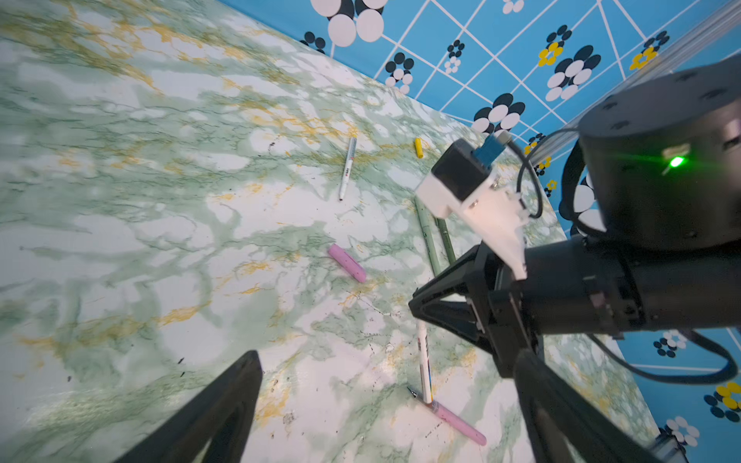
Operator: Ranking the objects by how close they appear to the image's bottom edge, closest first, does the pink pen at (456, 421) rank above the dark green pen at (446, 240)?
Robot: yes
Operator: If a cord tied at the lens exactly reached the white pen at (423, 361), would it be too short for the dark green pen at (446, 240)?
Robot: yes
Operator: Pulling a blind down over this picture from the top, which disappears first: the pink pen at (456, 421) or the dark green pen at (446, 240)?
Robot: the dark green pen
Operator: When listing objects in order starting from the image's right edge, does the white pen at (423, 361) come after or before the gripper?
Robot: before
